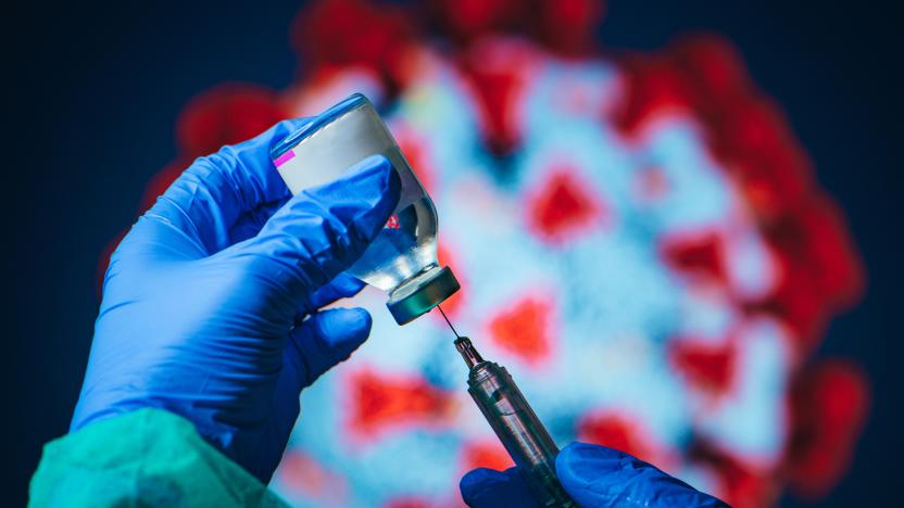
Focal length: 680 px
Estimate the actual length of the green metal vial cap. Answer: around 2.1 centimetres
